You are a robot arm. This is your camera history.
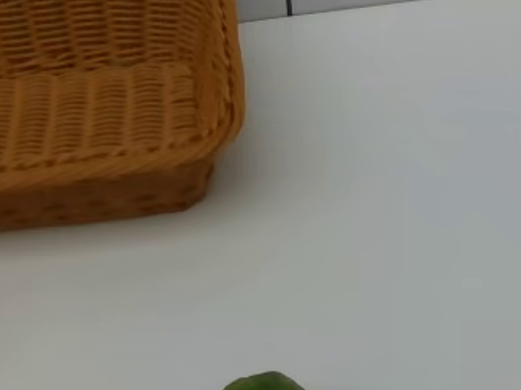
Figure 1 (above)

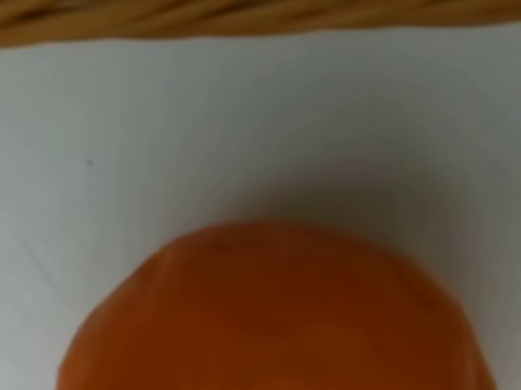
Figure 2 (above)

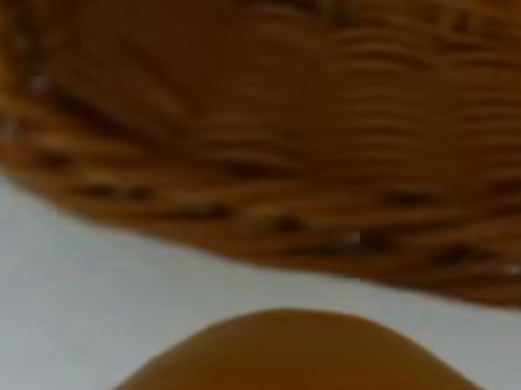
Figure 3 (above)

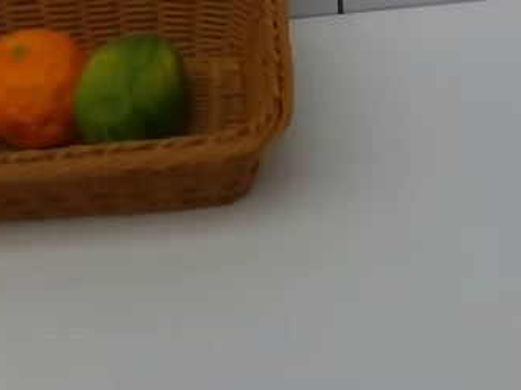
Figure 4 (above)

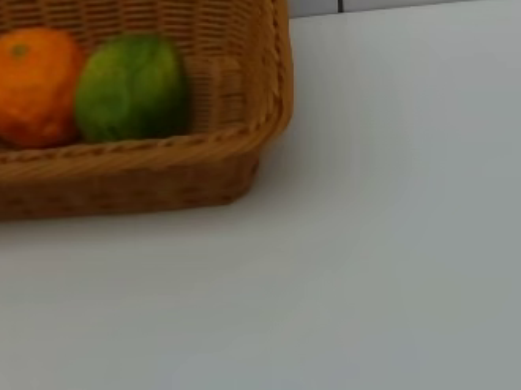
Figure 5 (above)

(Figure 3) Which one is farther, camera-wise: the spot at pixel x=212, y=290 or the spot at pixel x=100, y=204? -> The spot at pixel x=212, y=290
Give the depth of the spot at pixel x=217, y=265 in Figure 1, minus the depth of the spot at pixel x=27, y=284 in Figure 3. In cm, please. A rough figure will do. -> 31 cm
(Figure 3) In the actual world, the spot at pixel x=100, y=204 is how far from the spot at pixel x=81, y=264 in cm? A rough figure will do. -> About 7 cm
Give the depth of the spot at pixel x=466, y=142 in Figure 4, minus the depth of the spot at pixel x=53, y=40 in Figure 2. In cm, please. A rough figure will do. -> 45 cm
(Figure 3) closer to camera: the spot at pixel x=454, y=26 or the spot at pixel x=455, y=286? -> The spot at pixel x=455, y=286
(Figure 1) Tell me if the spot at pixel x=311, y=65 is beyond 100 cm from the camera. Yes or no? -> No
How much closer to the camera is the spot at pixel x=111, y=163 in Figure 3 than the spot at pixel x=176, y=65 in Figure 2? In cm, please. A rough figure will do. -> 5 cm
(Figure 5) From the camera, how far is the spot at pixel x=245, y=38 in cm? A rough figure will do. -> About 62 cm
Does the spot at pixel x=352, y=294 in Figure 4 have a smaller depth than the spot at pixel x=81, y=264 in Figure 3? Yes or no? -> No
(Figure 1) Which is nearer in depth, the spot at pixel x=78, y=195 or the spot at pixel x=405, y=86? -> The spot at pixel x=78, y=195
